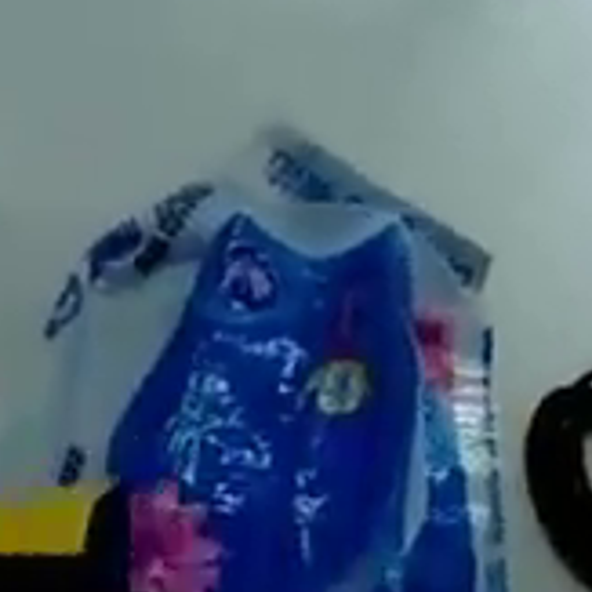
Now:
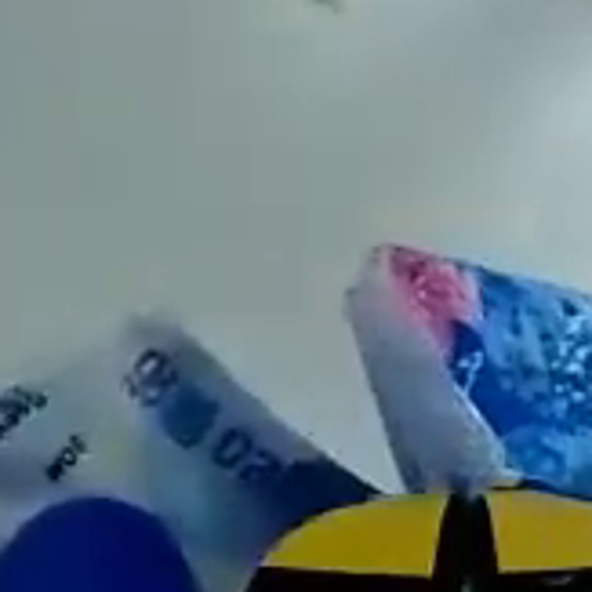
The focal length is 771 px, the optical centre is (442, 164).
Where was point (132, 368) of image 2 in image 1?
[268, 164]
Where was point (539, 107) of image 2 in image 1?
out of view
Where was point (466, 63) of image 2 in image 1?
out of view
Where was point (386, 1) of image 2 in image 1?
out of view
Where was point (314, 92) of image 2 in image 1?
out of view
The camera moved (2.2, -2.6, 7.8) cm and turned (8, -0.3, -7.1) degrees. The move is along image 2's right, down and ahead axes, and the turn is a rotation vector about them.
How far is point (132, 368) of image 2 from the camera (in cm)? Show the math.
Match in image 1: (268, 164)
Lens distortion: too large to triangulate
Depth ≈ 19.6 cm
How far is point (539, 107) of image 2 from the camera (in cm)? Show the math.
Match in image 1: out of view, so can't triangulate
Depth ≈ 63.7 cm
